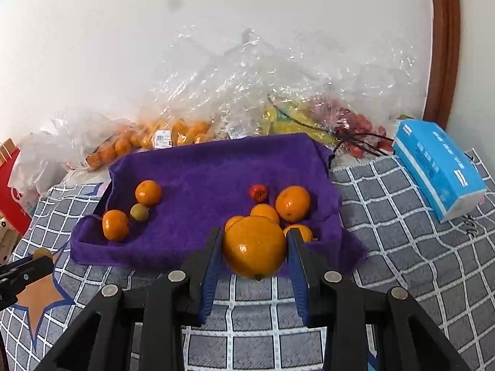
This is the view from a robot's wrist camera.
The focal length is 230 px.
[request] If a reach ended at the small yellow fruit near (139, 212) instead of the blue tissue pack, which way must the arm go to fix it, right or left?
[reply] Right
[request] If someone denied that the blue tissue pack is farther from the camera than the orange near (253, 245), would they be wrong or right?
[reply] Wrong
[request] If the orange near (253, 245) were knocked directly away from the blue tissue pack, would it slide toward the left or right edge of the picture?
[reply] Left
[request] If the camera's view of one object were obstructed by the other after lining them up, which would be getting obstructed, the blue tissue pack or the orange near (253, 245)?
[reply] The blue tissue pack
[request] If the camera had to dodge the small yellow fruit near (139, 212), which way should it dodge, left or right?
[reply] Right
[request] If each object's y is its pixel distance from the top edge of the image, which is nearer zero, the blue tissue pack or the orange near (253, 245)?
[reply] The blue tissue pack
